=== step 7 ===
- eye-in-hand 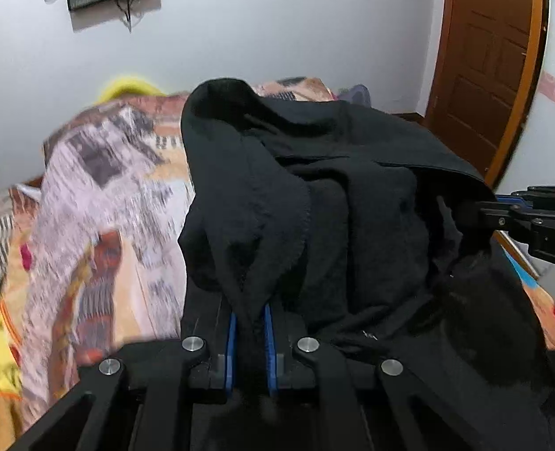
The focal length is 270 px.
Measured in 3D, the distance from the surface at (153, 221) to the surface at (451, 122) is 83 in.
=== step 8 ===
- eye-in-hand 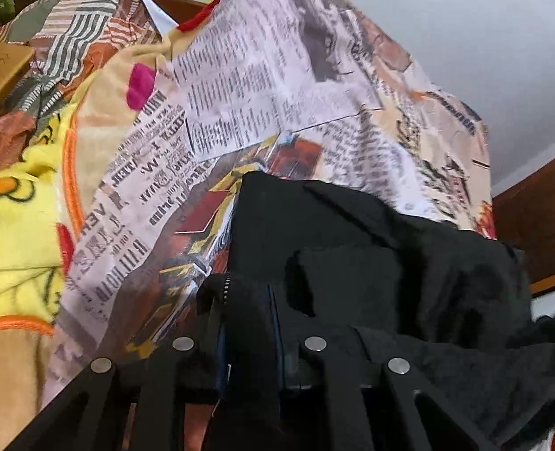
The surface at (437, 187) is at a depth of 12 in.
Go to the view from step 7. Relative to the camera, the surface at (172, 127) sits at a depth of 21 in.
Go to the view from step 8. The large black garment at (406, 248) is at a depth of 9 in.
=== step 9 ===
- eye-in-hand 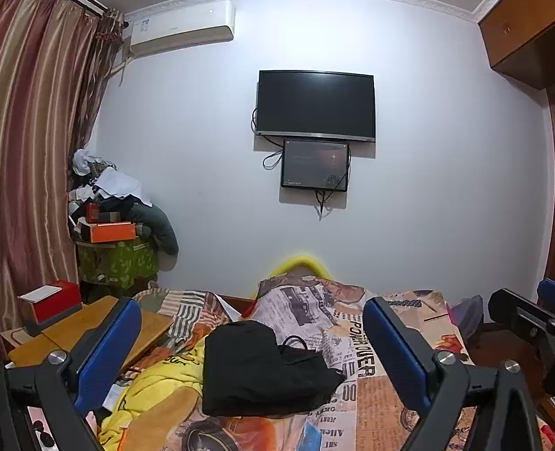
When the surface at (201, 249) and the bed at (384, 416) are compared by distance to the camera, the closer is the bed at (384, 416).
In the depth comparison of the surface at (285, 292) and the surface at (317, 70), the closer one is the surface at (285, 292).
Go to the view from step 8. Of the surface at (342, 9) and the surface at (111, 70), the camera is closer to the surface at (111, 70).
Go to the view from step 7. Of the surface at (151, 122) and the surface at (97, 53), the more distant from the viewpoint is the surface at (97, 53).
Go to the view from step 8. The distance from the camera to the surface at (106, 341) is 7 in.
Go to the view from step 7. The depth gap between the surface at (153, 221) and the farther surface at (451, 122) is 51 in.
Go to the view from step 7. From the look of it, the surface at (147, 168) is 17 in from the camera.
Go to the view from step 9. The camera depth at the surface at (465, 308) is 54 in.
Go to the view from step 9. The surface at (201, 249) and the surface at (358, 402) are 59 in apart.
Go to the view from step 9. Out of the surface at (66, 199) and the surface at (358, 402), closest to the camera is the surface at (358, 402).
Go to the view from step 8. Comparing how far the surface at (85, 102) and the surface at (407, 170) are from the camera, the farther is the surface at (407, 170).
